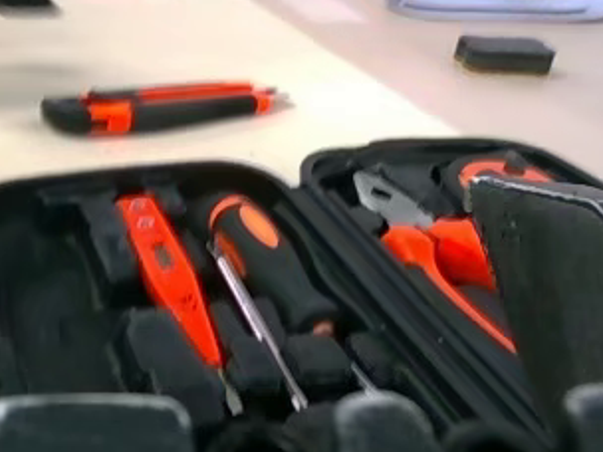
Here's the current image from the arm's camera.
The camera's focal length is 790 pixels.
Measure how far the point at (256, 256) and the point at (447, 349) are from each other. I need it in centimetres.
approximately 8.1 cm
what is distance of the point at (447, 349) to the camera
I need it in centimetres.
approximately 26.7 cm
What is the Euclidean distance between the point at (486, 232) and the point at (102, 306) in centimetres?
approximately 21.2 cm
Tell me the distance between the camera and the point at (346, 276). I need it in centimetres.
approximately 30.1 cm
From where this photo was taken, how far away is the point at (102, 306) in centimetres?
approximately 28.9 cm
